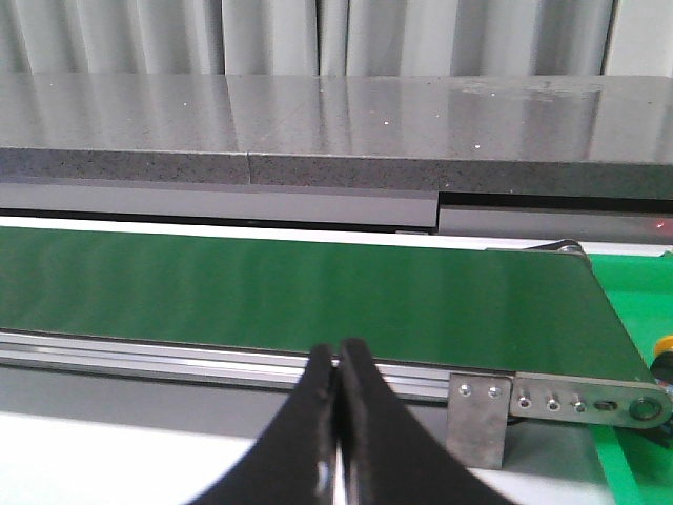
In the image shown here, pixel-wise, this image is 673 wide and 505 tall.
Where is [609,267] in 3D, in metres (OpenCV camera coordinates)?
(0.255, 0.025, 0.483)

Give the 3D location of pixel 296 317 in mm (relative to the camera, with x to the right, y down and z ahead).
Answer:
(-25, 51, 341)

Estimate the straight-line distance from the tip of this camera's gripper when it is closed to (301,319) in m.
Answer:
0.226

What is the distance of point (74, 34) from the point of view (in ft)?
4.156

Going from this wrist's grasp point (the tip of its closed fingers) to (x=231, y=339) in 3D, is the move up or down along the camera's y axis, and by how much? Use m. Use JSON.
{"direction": "down", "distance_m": 0.029}

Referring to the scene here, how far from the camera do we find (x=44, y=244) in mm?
451

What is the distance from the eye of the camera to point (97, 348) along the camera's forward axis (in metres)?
0.327

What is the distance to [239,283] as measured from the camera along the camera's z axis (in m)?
0.384

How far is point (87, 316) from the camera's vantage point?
1.139 feet

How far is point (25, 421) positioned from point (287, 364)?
19.6 centimetres

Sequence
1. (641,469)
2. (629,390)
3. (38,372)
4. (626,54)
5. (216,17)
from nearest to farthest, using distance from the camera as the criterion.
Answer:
(629,390) → (641,469) → (38,372) → (626,54) → (216,17)

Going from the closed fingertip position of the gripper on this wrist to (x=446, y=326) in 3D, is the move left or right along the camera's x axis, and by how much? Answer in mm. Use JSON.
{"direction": "right", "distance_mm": 69}

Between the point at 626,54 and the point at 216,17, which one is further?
the point at 216,17

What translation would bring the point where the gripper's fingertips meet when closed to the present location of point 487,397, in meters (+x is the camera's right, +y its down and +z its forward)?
(0.084, 0.056, 0.177)

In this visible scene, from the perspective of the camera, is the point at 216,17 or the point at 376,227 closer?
the point at 376,227

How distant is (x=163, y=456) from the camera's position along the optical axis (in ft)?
1.080

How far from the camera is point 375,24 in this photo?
1.136 meters

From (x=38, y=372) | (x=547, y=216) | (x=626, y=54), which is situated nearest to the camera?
(x=38, y=372)

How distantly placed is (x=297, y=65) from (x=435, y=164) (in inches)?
28.42

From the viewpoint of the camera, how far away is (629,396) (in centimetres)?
27.7

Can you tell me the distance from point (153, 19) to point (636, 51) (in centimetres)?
104.9

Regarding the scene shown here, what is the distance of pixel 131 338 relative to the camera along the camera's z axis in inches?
12.73

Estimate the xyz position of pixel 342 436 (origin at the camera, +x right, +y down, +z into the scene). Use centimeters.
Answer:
(0.2, 3.4, 9.2)

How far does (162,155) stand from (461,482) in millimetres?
609

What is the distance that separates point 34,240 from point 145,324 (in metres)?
0.194

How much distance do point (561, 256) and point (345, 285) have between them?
0.574 feet

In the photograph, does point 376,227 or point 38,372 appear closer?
point 38,372
